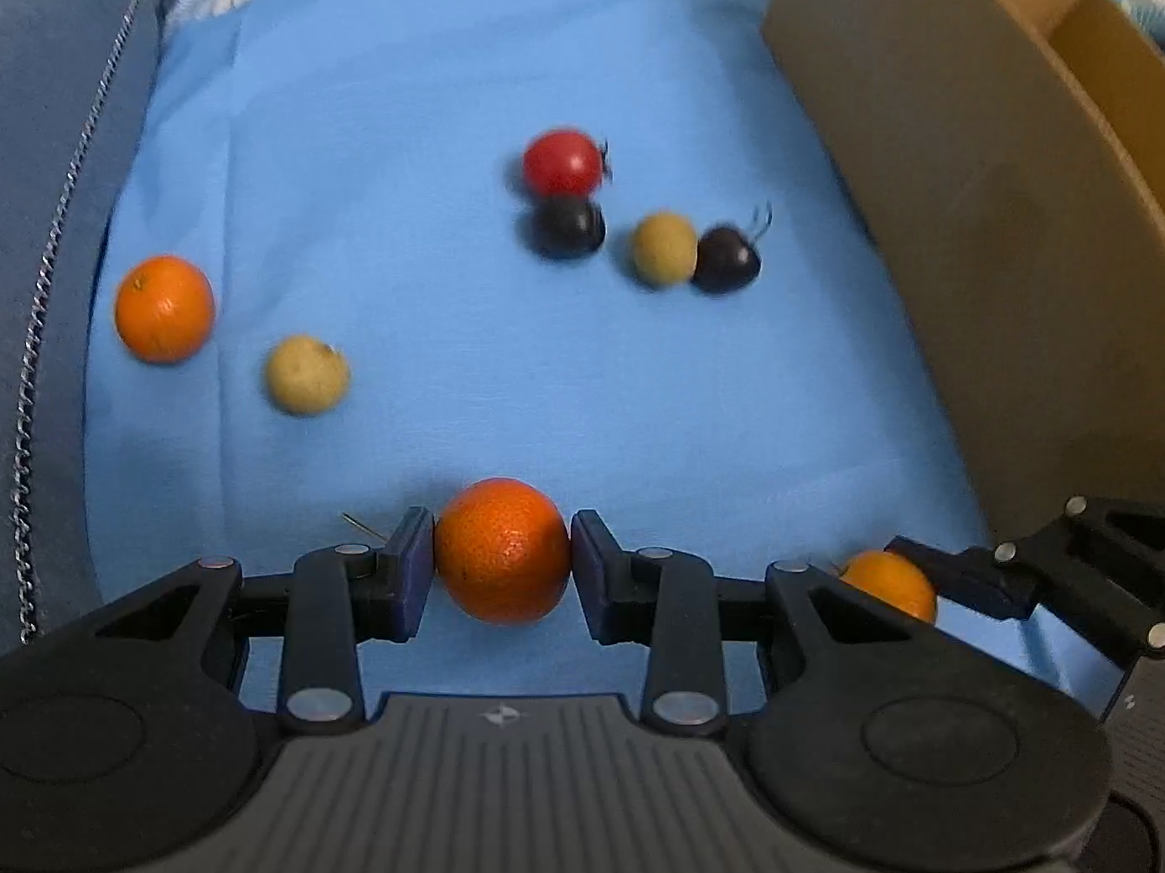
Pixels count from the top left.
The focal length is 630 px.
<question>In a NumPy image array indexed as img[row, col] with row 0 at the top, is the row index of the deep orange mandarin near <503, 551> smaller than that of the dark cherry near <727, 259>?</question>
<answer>no</answer>
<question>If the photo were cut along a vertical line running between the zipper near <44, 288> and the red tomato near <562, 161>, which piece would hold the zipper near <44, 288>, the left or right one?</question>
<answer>left</answer>
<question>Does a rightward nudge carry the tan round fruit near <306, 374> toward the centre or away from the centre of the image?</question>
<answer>toward the centre</answer>
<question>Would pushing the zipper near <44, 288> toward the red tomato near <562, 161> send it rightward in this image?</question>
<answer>yes</answer>
